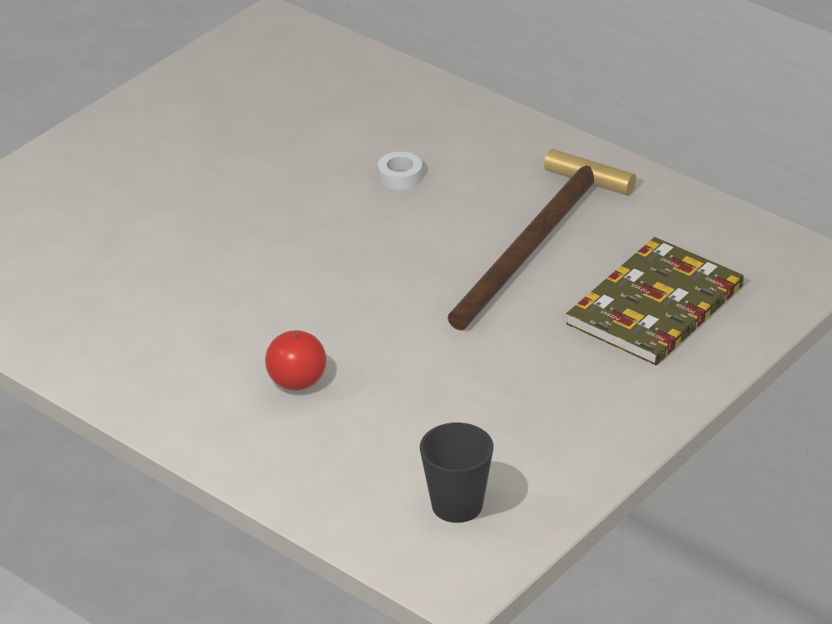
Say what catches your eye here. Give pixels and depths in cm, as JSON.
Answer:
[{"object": "book", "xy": [655, 301], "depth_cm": 280.1}]

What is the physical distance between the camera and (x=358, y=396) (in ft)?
8.881

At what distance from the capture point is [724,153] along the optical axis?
310.7 cm

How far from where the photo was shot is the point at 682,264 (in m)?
2.852

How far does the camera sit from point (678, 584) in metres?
3.485

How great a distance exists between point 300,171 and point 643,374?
549mm

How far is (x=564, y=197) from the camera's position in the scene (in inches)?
115.83

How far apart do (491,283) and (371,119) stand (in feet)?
1.287

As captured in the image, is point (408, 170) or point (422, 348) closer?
point (422, 348)

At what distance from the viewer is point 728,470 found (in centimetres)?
340.0

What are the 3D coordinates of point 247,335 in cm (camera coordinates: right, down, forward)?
(-18.8, 2.7, 279.1)

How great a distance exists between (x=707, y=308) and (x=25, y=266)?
784 millimetres

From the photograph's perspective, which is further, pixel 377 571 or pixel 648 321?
pixel 648 321

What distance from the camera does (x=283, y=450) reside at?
2640mm

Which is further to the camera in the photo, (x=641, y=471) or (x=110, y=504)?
(x=110, y=504)

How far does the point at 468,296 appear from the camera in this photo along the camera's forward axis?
110.13 inches

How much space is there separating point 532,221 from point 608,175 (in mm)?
130

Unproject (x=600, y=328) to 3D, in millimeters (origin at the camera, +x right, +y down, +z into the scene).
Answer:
(204, 18, 2764)
